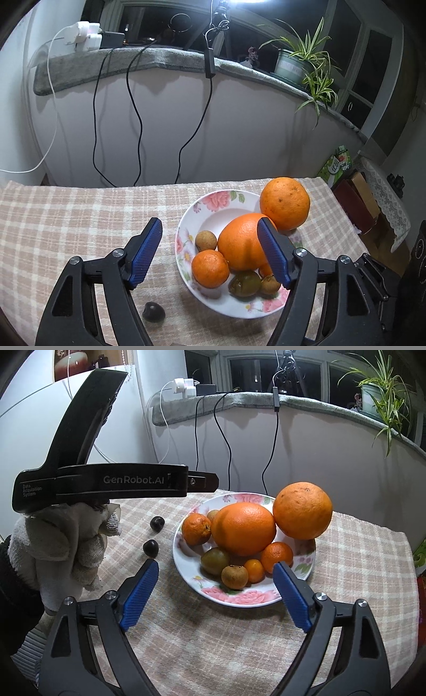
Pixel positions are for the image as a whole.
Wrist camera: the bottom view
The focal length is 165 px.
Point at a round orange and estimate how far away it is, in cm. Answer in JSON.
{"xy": [303, 510], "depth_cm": 14.6}
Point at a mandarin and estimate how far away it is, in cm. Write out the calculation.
Location: (196, 529)
Endpoints: (196, 512), (196, 546)
Size in the image = 546 - 512 = 34 px
Physical size ≈ 4.0 cm
Depth = focal length · physical size / size in the image = 165 · 4.0 / 34 = 19.4 cm
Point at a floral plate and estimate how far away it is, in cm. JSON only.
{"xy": [241, 599], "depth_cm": 14.1}
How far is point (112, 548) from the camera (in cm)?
24.0
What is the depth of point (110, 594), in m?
0.068
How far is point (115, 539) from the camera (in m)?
0.256
